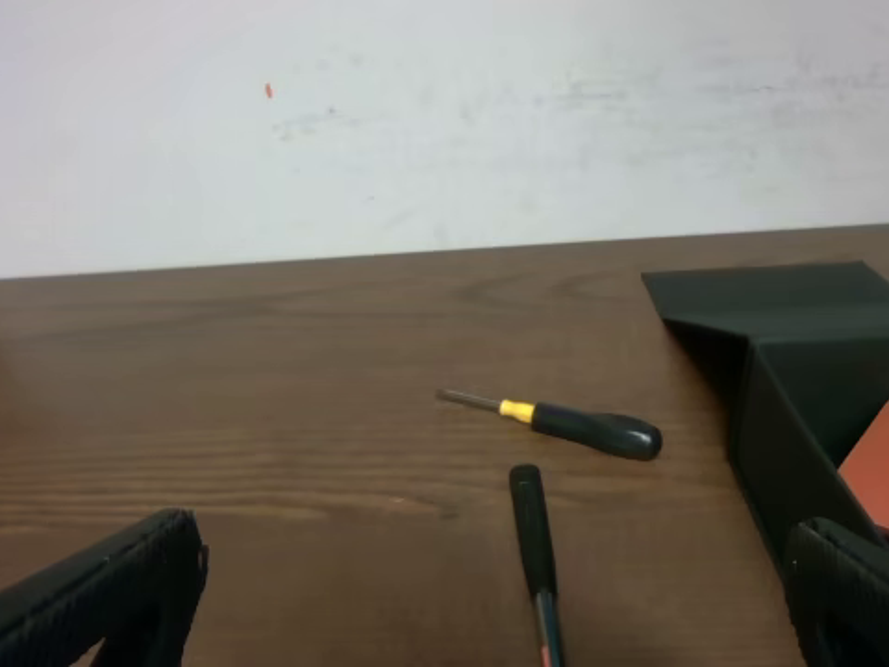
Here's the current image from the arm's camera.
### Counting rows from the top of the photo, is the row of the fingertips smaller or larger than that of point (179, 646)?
Smaller.

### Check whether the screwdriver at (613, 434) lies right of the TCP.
Yes.

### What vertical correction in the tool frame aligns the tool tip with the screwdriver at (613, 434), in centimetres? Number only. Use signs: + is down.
13.1

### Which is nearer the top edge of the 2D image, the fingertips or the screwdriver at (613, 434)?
The screwdriver at (613, 434).

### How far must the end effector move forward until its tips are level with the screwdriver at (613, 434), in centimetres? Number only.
21.5

